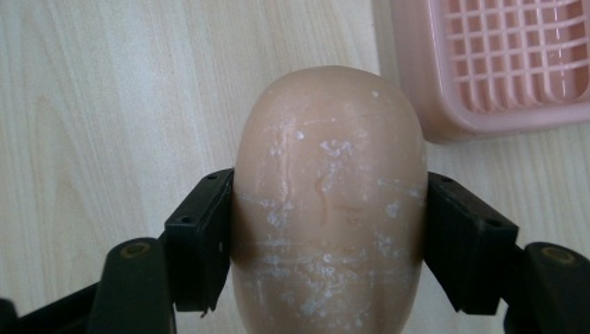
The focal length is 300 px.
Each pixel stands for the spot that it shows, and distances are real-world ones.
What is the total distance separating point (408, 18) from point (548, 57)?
69 millimetres

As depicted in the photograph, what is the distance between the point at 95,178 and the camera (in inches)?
5.99

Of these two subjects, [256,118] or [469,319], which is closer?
[256,118]

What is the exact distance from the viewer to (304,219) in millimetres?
68

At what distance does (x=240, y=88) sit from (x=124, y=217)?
0.289 ft

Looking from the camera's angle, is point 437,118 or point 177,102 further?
point 177,102

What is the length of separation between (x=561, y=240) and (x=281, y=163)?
169mm

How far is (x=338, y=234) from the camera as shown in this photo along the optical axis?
2.63 inches

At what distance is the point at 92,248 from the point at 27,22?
0.118 m

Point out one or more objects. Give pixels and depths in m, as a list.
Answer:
- tan oval soap bar (329, 202): 0.067 m
- dish (501, 63): 0.140 m

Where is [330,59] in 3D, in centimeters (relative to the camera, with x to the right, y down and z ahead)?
(1.8, -5.5, 15.4)

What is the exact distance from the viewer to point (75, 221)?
15.2 centimetres

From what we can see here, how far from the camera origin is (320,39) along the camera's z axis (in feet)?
0.505

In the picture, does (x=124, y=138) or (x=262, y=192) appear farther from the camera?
(x=124, y=138)

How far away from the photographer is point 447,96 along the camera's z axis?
121mm

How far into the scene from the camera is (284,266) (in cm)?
7.0

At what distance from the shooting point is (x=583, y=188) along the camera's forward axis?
0.155 metres

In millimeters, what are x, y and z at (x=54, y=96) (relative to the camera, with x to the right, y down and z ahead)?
(-121, -35, 152)
